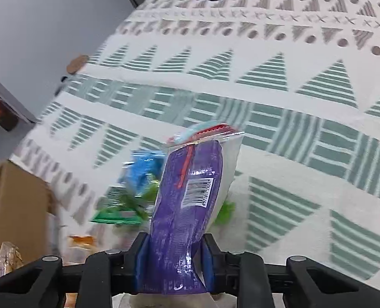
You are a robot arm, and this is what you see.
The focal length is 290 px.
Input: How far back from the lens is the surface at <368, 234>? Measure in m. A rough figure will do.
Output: 0.19m.
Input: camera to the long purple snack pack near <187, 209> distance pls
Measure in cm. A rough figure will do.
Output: 14cm.
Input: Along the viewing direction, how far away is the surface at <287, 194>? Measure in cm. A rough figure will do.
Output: 24cm.
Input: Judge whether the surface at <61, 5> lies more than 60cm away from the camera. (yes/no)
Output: Yes.
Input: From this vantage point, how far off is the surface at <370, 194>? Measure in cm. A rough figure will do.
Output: 21cm.
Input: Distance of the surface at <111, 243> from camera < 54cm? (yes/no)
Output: Yes.
